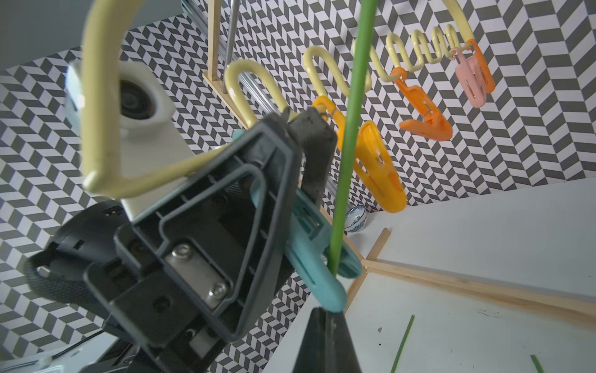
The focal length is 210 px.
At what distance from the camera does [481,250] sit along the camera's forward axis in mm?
404

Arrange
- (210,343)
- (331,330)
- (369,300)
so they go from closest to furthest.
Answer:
1. (331,330)
2. (210,343)
3. (369,300)

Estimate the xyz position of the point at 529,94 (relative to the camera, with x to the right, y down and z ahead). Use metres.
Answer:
(0.371, -0.162, 0.355)

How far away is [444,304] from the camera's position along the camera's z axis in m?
0.377

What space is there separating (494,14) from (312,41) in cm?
36.3

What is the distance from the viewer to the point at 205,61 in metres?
0.694

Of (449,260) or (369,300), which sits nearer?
(449,260)

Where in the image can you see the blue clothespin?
(319,276)

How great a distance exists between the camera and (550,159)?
0.391 m

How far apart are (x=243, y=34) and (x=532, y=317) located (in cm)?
90.5

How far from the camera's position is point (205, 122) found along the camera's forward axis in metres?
0.672

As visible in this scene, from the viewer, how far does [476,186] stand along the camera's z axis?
51.0 centimetres

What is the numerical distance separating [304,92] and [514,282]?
62.8cm

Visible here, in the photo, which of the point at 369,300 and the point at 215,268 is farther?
the point at 369,300

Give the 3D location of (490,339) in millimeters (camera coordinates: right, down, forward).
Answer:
(259, 196, 301)

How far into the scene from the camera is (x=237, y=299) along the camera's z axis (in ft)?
0.267

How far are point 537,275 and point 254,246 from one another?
1.468 feet

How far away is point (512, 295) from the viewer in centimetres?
29.2
